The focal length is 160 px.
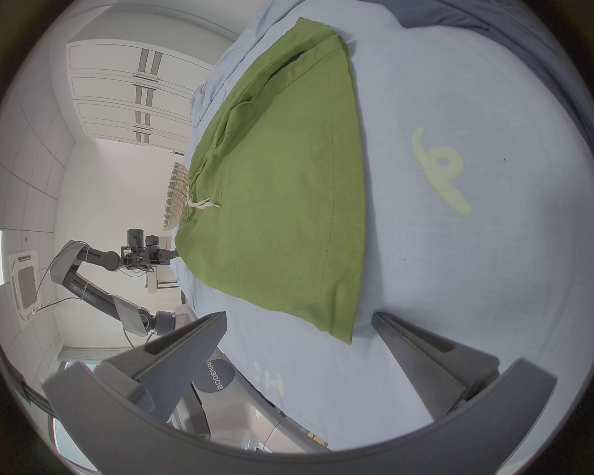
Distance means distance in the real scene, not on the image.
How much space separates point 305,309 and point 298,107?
0.184 m

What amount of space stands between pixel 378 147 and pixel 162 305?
3.933 metres

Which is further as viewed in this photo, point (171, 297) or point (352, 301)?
point (171, 297)

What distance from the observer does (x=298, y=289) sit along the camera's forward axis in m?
0.115

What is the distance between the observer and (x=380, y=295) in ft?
0.249

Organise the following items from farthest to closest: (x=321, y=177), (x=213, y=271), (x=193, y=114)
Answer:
(x=193, y=114), (x=213, y=271), (x=321, y=177)

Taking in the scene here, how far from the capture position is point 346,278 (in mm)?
87

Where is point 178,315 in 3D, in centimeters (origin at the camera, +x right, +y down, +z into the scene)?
(-37.2, 24.7, 40.3)

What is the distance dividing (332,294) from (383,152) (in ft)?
0.296

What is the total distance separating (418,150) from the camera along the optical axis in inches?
2.56

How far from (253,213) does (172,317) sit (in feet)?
1.607

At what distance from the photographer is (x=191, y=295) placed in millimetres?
382

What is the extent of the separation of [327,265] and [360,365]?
6.7cm

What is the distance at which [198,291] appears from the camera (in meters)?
0.320

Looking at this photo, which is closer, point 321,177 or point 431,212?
point 431,212

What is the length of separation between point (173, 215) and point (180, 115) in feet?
5.161

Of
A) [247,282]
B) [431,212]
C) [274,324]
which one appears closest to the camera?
[431,212]

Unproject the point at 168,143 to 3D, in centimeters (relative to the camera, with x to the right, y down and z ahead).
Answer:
(-171.1, -126.9, 158.0)

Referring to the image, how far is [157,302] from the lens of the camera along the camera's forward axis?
95.20 inches

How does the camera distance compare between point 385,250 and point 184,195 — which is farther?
point 184,195

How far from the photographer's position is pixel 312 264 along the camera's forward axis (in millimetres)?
109

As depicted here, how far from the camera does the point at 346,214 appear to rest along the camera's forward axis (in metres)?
0.094

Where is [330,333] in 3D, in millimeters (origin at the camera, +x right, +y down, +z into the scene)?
(22, 61, 92)
